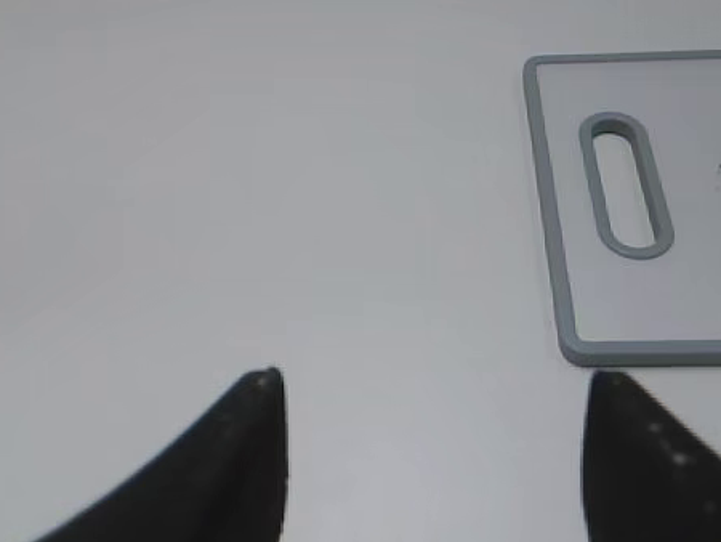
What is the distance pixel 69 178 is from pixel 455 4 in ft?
0.933

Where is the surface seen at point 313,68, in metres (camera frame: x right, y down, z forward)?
(-0.032, -0.135, 0.520)

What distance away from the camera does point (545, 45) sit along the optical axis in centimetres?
51.6

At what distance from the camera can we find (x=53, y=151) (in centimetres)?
49.2

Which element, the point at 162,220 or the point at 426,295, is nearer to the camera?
the point at 426,295

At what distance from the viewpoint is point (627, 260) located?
0.399 metres

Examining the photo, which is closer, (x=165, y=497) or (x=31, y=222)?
(x=165, y=497)

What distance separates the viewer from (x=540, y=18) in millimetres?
533

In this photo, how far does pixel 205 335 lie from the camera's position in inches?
15.79

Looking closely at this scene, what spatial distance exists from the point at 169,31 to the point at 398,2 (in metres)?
0.163

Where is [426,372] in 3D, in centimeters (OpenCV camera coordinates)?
(3.2, 4.8, 37.7)

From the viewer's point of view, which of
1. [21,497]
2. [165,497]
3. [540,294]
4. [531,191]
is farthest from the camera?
[531,191]

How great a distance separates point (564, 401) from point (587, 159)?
0.499ft

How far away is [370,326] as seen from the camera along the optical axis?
0.395 m

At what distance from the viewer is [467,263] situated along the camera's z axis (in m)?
0.413

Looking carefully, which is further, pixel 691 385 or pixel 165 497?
pixel 691 385

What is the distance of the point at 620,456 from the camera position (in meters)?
0.099

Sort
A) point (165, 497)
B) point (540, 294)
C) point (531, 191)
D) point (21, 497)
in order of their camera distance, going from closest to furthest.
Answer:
point (165, 497)
point (21, 497)
point (540, 294)
point (531, 191)

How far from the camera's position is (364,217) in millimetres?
439

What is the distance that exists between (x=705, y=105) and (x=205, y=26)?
0.341 metres

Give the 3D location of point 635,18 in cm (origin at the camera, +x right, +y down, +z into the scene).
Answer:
(19.0, -17.5, 52.5)

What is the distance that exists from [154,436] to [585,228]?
238 millimetres

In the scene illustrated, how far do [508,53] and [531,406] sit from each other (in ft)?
0.845
